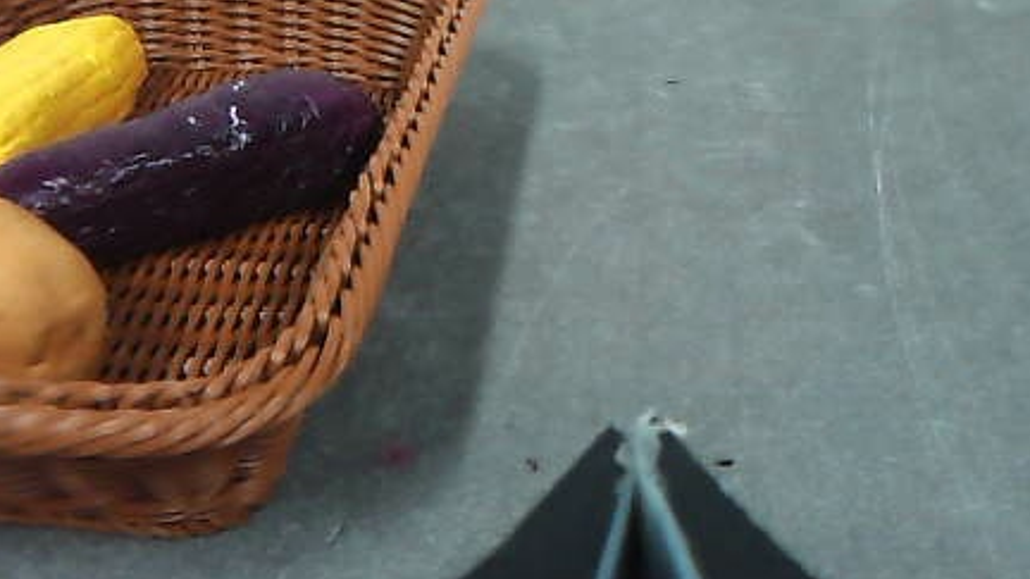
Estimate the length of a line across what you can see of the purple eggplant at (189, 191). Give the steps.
Physical span ≈ 4.1 cm
Edges: (166, 107), (203, 238)
Span in the image = sqrt((203 - 166)^2 + (238 - 107)^2) = 136 px
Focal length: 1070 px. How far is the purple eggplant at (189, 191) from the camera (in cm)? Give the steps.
Distance from the camera = focal length * physical span / span in the image = 1070 * 4.1 / 136 = 32.3 cm
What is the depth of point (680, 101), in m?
0.475
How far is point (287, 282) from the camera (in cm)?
32.9
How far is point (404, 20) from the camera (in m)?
0.432
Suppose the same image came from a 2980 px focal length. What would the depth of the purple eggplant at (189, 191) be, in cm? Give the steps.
Distance from the camera = focal length * physical span / span in the image = 2980 * 4.1 / 136 = 89.8 cm
